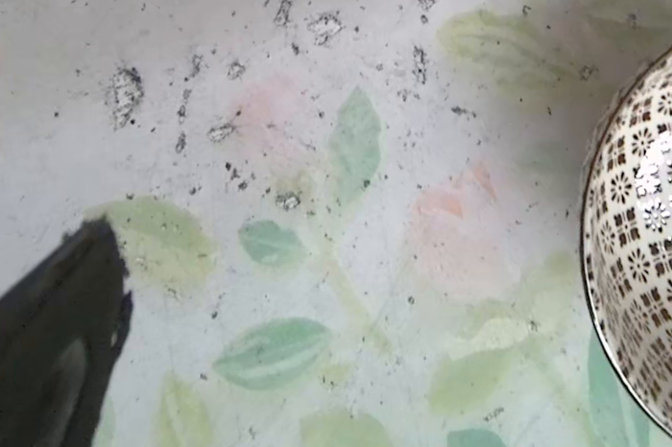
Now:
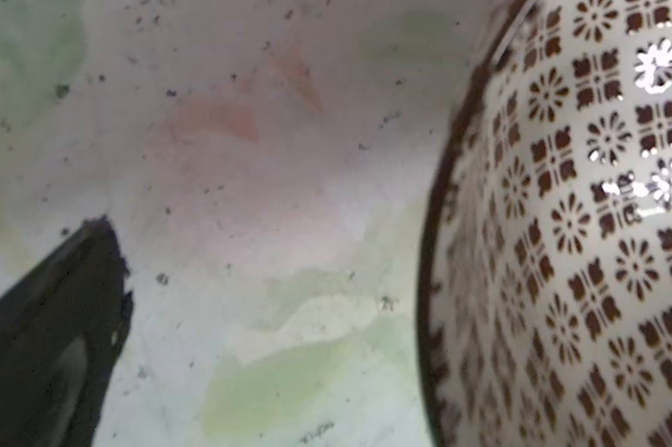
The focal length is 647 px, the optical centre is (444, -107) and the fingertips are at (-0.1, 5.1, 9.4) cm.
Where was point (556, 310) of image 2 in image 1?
[635, 308]
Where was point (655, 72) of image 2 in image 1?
out of view
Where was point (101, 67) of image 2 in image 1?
[385, 171]
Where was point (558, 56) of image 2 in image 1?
[624, 165]
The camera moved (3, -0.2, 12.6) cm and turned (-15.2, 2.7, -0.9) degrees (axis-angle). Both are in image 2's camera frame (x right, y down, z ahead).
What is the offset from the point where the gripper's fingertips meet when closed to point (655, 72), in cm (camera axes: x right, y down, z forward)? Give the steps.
Same point in image 1: out of view, so can't triangulate
Depth by eye ≈ 13.2 cm
Right of the camera ≈ 4.3 cm
Down from the camera ≈ 3.4 cm
Offset = (right, down, depth) − fingertips = (4.3, 3.4, 13.2) − (-0.1, 5.1, 9.4) = (4.4, -1.7, 3.8) cm
Between the fingers? no
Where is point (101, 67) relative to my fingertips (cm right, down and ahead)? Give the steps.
Same point in image 1: (385, 171)
Lens distortion: small
Corrected for the turn = (385, 171) rotated by (15.2, -2.7, 0.9) degrees = (357, -16)
Disparity in x = 357 − 101 = 256 px
Pixels from centre = 357 − 444 = -87 px
Depth = (focal length × move right − pixels from centre × move ahead) ÷ disparity = (647 × 3 − (-87) × 12.6) ÷ 256 = (1941 − (-1096.2)) ÷ 256 = 3037.2 ÷ 256 = 11.9 cm
Right of the camera ≈ -6.3 cm
Down from the camera ≈ 3.0 cm
Offset = (right, down, depth) − fingertips = (-6.3, 3.0, 11.9) − (-0.1, 5.1, 9.4) = (-6.2, -2.1, 2.5) cm
Between the fingers? no
